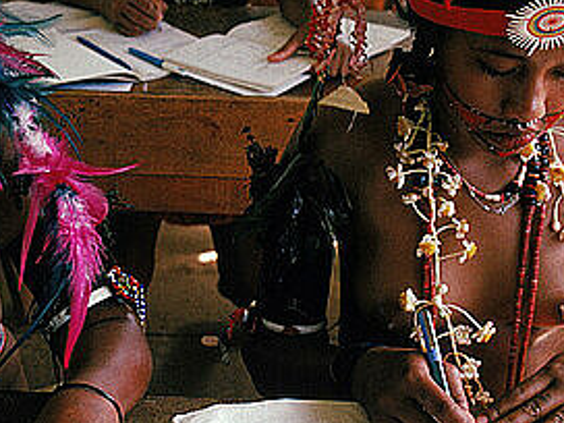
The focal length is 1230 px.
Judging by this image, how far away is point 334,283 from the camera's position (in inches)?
127

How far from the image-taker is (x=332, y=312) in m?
3.06

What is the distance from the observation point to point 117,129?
2358 mm

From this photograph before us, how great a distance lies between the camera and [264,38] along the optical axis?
258cm

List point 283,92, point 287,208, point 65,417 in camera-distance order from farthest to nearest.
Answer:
point 283,92 → point 287,208 → point 65,417

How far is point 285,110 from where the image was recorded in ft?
7.67

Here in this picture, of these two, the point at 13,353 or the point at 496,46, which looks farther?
the point at 13,353

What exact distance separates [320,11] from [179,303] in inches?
62.7

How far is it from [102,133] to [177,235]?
1.10 meters

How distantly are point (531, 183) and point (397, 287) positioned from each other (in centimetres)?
20

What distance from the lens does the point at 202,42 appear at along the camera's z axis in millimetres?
2526

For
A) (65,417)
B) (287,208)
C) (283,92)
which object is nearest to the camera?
(65,417)

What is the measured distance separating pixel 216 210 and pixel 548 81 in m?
1.28

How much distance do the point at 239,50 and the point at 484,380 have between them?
1.14 m

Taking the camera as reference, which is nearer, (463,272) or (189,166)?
(463,272)

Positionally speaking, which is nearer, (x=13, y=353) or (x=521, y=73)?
(x=521, y=73)

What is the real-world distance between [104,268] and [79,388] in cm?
19

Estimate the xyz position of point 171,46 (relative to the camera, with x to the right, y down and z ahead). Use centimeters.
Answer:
(-23, -34, 251)

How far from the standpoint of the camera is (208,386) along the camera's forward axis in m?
2.71

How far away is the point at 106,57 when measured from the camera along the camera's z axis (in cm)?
244

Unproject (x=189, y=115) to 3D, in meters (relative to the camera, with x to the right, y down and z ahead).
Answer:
(-0.18, -0.18, 2.33)

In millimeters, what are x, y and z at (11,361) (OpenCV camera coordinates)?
(-361, 201, 1622)

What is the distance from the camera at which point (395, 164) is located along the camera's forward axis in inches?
58.8
